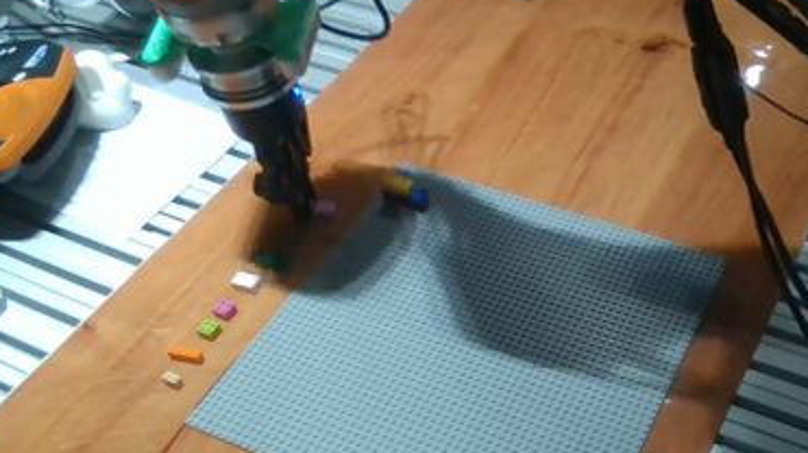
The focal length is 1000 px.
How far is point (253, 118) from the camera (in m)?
0.916
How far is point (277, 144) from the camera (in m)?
0.955
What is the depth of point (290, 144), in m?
0.968
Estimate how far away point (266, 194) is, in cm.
96.9
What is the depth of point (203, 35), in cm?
82.3
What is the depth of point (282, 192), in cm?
96.3
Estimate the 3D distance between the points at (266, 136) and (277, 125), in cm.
1.6
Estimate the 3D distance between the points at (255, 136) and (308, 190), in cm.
14.3
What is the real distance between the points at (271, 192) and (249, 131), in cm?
6.2
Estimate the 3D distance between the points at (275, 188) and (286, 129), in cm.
5.7
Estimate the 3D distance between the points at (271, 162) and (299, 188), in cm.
5.9
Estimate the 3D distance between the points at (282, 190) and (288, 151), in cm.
4.1
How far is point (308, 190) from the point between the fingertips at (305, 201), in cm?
1.4
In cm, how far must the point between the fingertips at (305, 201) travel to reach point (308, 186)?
1.6
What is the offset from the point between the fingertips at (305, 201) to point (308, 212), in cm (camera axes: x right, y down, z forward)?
0.7, 1.3, -1.9
